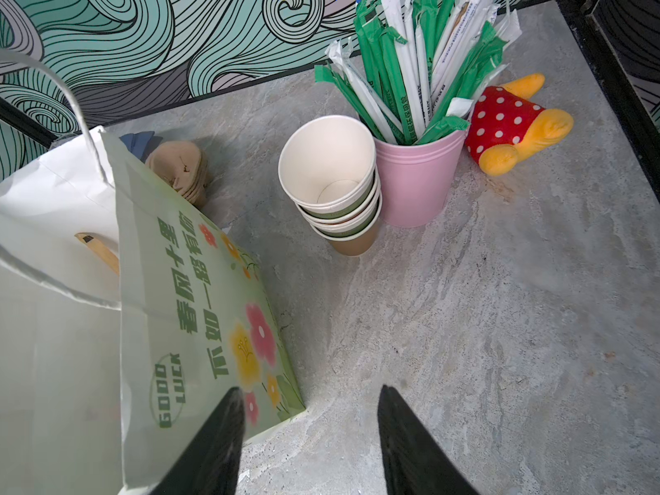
### In a straight line, is the pink cup located at (415, 169) more than 0.097 m from where the gripper's fingertips are?
Yes

### Hey, the place where the pink cup located at (415, 169) is: how would the plush toy located at (514, 129) have to move to get there, in the camera's left/right, up/down and forward/back? Use meters. Use signs: + is right and down and forward.
-0.139, 0.059, -0.060

